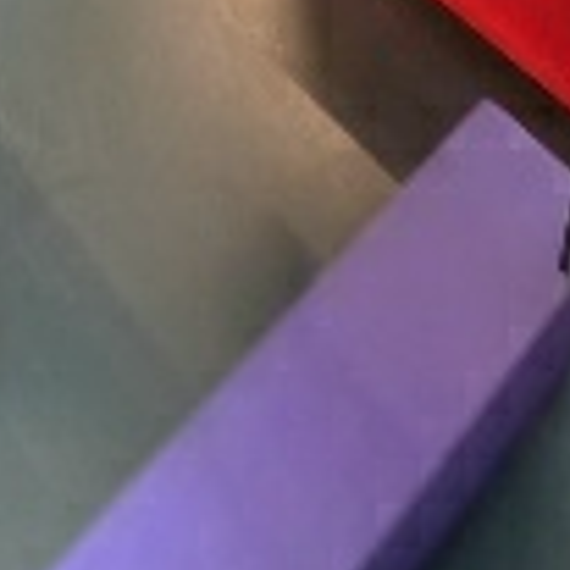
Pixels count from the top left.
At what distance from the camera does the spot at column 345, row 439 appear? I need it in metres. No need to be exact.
Around 0.13 m
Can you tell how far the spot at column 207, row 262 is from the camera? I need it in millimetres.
Around 180 mm
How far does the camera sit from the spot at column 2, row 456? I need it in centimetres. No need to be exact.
Around 17 cm
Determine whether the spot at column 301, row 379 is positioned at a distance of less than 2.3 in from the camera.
No
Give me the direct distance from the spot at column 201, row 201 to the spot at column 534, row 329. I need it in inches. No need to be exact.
Around 3 in
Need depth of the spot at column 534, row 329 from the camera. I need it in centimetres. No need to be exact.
Around 13 cm
